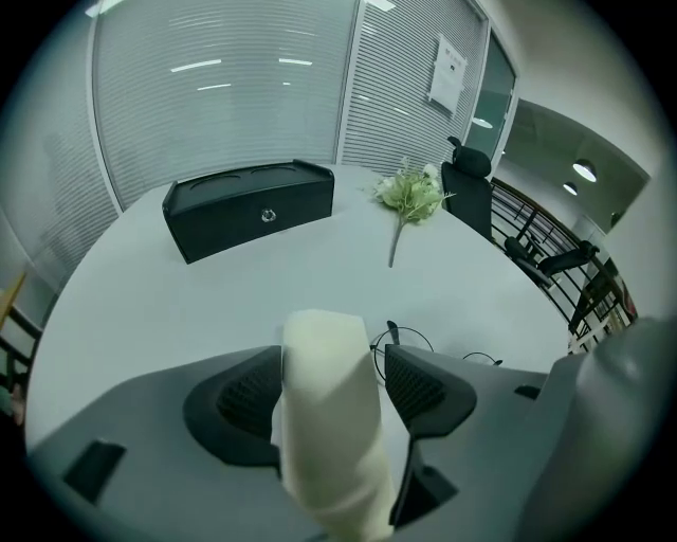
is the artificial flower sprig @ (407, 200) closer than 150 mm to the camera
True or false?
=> false
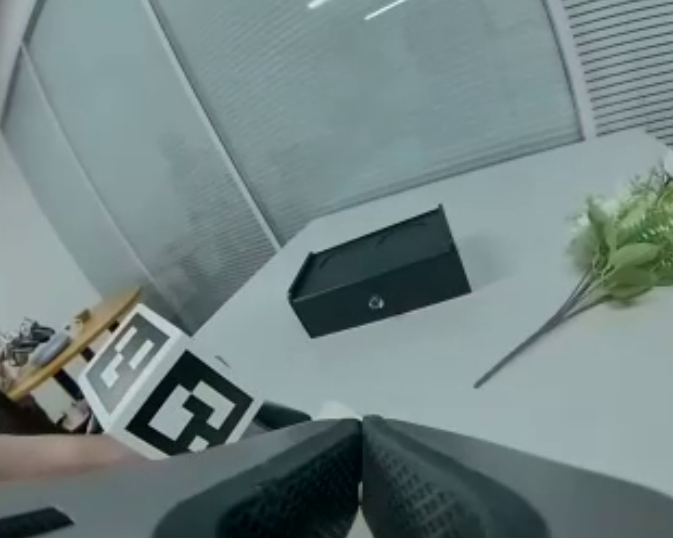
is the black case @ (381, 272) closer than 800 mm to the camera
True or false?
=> true
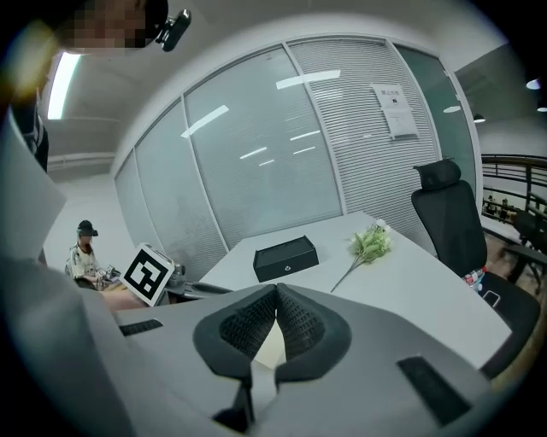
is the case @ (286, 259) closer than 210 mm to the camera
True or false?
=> false
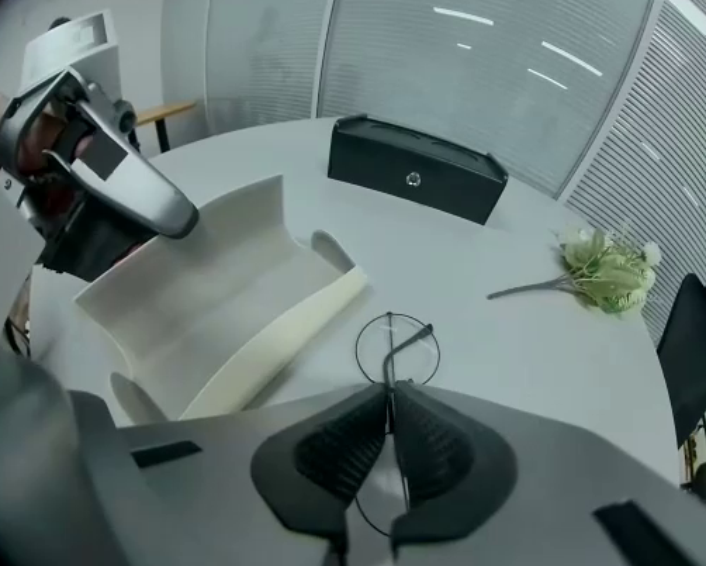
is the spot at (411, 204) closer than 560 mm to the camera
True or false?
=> true
